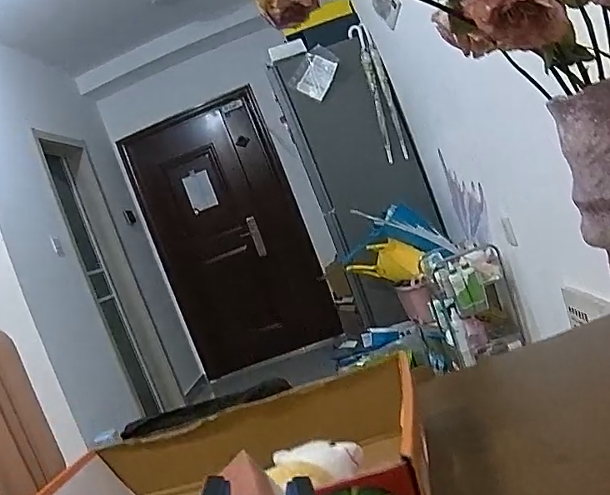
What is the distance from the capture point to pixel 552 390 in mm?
489

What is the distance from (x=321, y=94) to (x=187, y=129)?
6.381ft

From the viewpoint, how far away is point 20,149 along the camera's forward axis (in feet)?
10.354

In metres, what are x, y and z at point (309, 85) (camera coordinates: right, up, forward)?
(0.030, 0.804, 3.007)

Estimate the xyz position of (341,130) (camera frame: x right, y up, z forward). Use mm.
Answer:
(180, 576, 3012)

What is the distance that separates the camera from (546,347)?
0.608 meters

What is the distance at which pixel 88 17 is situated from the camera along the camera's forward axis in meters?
3.629

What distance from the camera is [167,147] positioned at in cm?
470.1

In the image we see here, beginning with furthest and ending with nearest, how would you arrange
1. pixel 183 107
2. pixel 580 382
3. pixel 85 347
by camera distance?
1. pixel 183 107
2. pixel 85 347
3. pixel 580 382

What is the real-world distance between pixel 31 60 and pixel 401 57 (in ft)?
8.523

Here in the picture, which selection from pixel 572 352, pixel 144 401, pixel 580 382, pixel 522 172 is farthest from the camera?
pixel 144 401

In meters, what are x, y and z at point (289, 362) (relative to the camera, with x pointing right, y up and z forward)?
(-0.113, -0.847, 4.555)

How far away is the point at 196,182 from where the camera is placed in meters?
4.708

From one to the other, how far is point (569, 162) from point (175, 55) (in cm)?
439.3

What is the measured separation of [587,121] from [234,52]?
440.1cm

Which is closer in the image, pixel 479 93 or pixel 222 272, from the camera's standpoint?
pixel 479 93

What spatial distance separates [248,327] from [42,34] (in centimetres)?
262.7

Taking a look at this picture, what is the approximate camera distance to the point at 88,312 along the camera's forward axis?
3306 mm

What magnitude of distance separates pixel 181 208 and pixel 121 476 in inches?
168.13

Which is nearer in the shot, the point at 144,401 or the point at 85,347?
the point at 85,347

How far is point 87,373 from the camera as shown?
9.908ft

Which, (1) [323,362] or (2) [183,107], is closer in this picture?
(1) [323,362]

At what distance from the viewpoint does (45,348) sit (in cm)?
266.1
